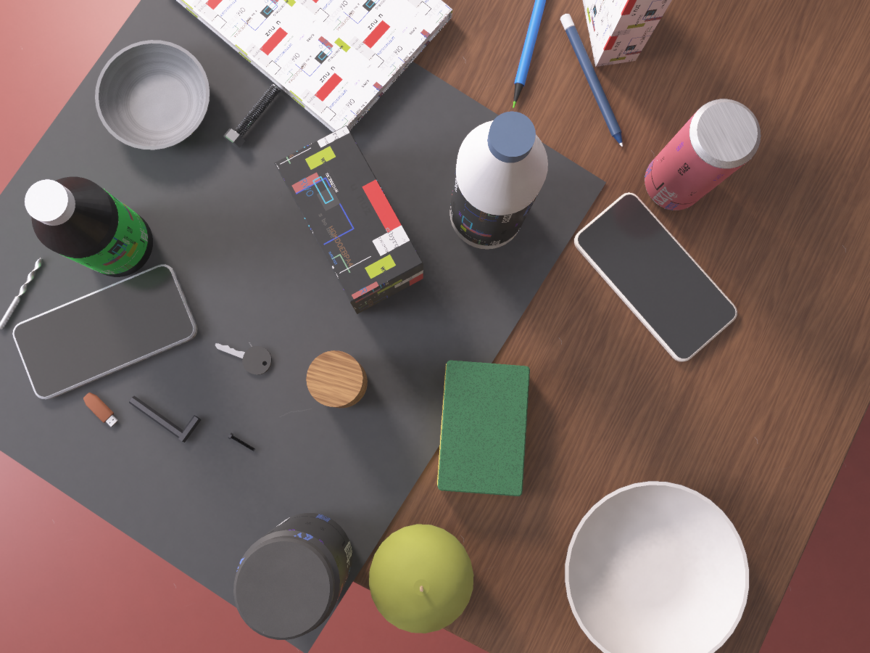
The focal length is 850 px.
Euclidean distance the cylinder near (336, 379) to the box near (351, 219) ... 12.7 cm
estimated depth of the spot at (164, 43) ... 73.5 cm
the cylinder near (336, 379) distance from viewpoint ... 66.8 cm
farther of the spot at (830, 622) and the spot at (69, 121) ... The spot at (830, 622)
the spot at (233, 31) distance from viewpoint ... 74.5 cm
depth reading for the box near (351, 219) ... 66.9 cm
